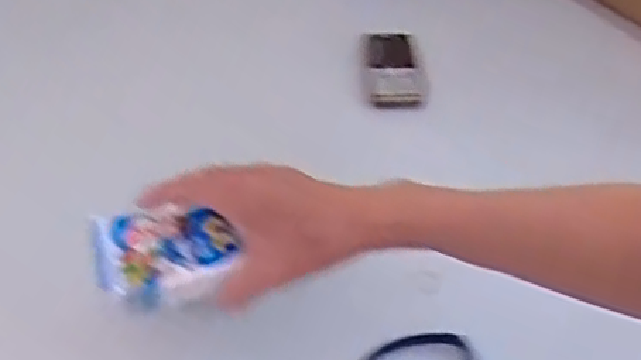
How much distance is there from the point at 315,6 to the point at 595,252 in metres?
0.82

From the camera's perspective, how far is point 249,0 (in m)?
1.17

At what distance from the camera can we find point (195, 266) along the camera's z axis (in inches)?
20.07

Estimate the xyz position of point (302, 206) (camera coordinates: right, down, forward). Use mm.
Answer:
(-10, 16, 478)

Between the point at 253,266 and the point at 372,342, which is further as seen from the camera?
the point at 372,342

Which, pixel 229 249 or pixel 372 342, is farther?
pixel 372 342

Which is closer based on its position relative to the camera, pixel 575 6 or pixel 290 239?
pixel 290 239

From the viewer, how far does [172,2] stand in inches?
45.66

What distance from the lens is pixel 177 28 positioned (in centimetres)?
116.3

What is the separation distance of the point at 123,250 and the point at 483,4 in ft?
2.44

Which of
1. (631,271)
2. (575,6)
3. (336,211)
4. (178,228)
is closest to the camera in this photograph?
(631,271)

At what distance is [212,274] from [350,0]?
29.32 inches

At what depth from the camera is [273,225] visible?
0.48 metres

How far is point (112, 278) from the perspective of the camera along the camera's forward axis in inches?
19.58

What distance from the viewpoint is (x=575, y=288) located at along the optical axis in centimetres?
44.9

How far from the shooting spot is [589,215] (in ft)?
1.41

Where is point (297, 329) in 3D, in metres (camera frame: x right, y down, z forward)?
(-0.019, 0.125, 0.677)

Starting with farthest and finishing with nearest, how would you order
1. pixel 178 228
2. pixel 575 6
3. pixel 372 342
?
pixel 575 6
pixel 372 342
pixel 178 228

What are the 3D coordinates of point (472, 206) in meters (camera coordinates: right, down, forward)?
(0.086, 0.015, 0.455)

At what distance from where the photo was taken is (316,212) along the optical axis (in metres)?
0.47

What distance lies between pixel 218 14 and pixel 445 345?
0.74 metres

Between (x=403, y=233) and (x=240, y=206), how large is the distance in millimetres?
100

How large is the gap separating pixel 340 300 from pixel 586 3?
62.7 centimetres
